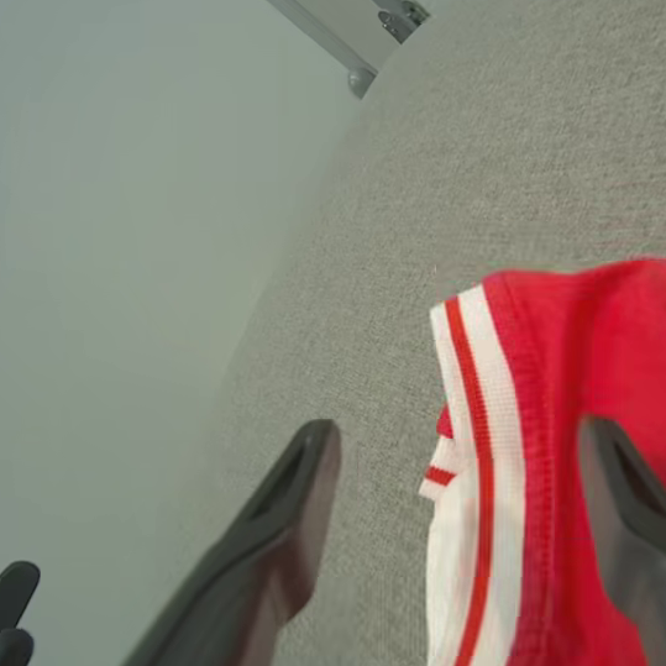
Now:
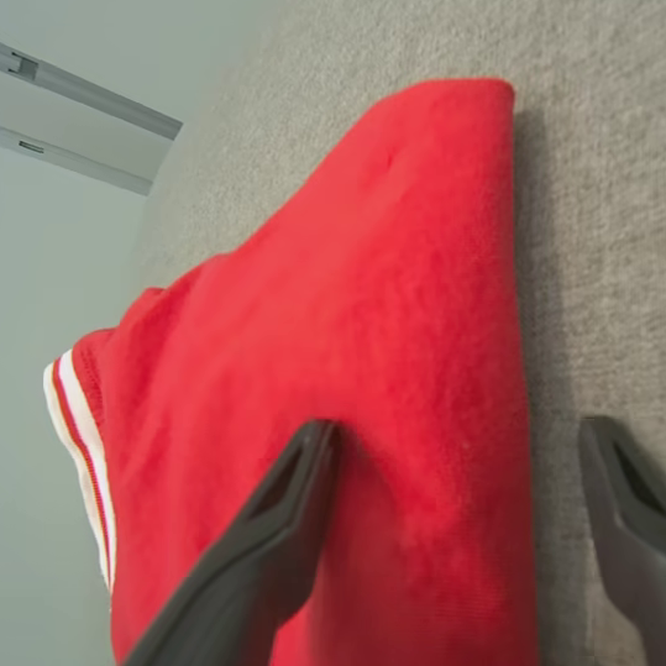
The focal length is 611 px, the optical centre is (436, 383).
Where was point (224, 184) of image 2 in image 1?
out of view
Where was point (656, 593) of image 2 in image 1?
on the gripper
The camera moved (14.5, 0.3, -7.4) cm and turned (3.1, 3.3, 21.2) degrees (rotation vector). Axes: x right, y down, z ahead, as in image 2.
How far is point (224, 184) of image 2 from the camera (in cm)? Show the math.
Match in image 1: out of view, so can't triangulate
Depth ≈ 28.5 cm
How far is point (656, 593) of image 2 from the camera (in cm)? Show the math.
Match in image 1: it moves with the camera, so can't triangulate
Depth ≈ 7.2 cm
